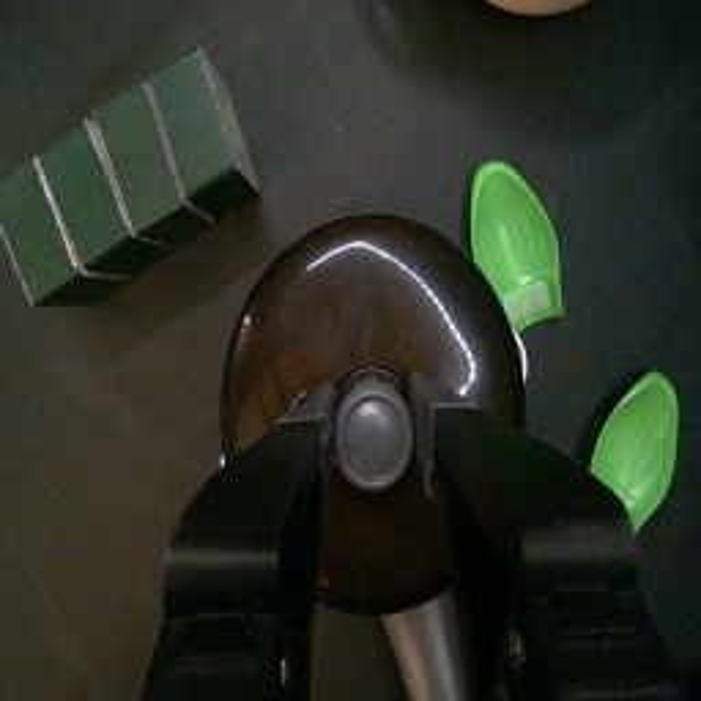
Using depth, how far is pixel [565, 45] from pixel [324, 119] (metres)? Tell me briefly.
The vector from pixel [565, 45] to pixel [324, 119] has a length of 0.111 m.
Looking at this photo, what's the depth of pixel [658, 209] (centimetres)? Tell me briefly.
Seen from the camera, pixel [658, 209] lies at a depth of 19.3 cm.
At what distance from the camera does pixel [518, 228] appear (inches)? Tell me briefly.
Pixel [518, 228] sits 7.5 in from the camera.
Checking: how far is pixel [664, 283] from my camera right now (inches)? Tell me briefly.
The depth of pixel [664, 283] is 7.6 in.
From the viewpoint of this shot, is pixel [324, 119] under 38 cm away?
yes
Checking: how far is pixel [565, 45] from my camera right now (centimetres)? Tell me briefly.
Pixel [565, 45] sits 19.0 cm from the camera.
